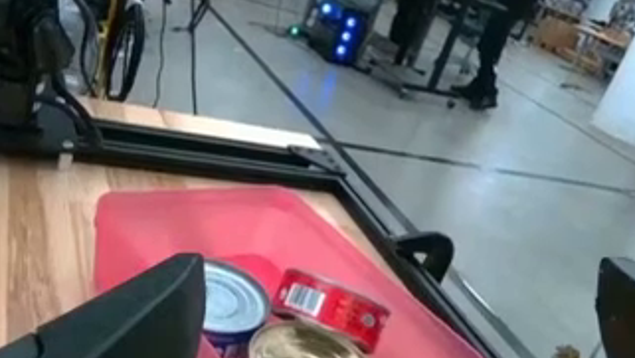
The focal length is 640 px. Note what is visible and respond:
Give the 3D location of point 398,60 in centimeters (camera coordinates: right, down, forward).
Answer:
(66.6, -96.9, 524.1)

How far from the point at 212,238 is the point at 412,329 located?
18.5cm

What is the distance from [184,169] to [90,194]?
0.383ft

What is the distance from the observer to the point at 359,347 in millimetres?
440

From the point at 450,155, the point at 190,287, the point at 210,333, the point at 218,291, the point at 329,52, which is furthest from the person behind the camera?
the point at 329,52

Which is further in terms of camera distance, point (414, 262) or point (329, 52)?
point (329, 52)

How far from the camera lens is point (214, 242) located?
557 mm

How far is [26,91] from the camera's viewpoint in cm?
60.2

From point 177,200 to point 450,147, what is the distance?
377.2cm

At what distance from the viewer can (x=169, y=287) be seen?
0.091 meters

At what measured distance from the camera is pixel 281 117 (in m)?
3.565

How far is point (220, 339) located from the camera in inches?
16.64

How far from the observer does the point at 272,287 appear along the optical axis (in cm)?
55.6

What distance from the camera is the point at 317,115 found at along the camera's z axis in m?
3.805

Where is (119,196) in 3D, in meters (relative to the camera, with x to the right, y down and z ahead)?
(-0.144, 0.013, 0.475)

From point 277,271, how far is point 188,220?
9.9cm

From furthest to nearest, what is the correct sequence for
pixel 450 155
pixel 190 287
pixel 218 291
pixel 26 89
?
pixel 450 155 → pixel 26 89 → pixel 218 291 → pixel 190 287

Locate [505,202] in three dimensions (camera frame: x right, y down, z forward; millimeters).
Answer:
(1055, 133, 3579)

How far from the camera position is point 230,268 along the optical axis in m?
0.494

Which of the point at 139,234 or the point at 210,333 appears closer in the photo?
the point at 210,333

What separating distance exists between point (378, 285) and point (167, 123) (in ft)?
1.280

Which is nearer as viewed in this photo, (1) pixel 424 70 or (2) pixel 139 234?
(2) pixel 139 234

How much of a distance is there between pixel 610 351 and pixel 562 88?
21.413ft
